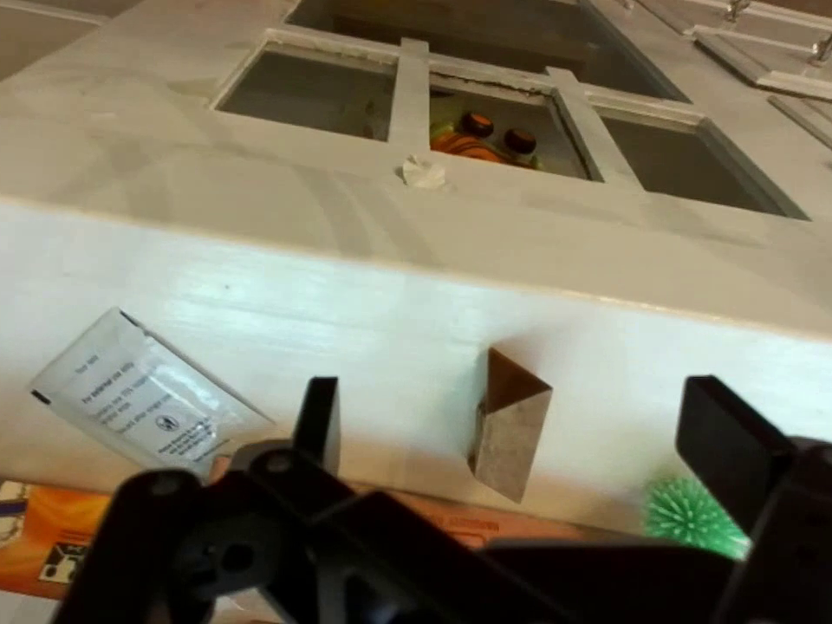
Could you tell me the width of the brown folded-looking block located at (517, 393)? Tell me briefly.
It measures about 2.3 cm.
